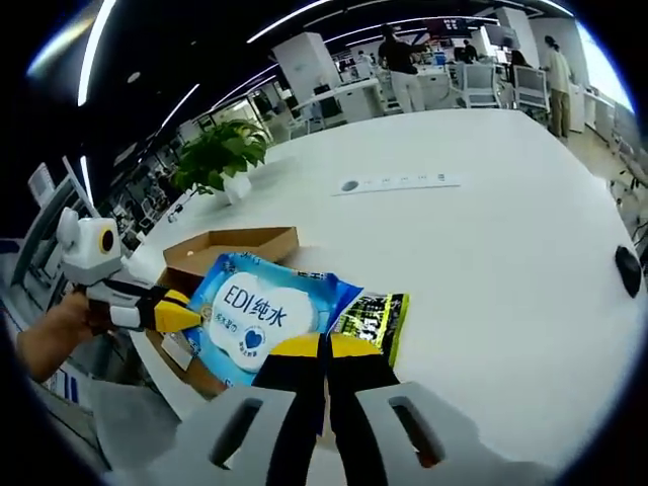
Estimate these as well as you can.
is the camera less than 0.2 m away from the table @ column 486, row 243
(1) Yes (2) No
(2) No
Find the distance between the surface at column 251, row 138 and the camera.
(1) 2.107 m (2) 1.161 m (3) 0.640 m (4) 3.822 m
(3) 0.640 m
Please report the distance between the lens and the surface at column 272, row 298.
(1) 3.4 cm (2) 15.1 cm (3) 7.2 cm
(2) 15.1 cm
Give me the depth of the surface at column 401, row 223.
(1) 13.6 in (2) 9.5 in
(1) 13.6 in
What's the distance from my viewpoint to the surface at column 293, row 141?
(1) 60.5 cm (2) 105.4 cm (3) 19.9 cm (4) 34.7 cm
(2) 105.4 cm
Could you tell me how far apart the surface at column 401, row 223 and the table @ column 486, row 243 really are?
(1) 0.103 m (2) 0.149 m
(2) 0.149 m
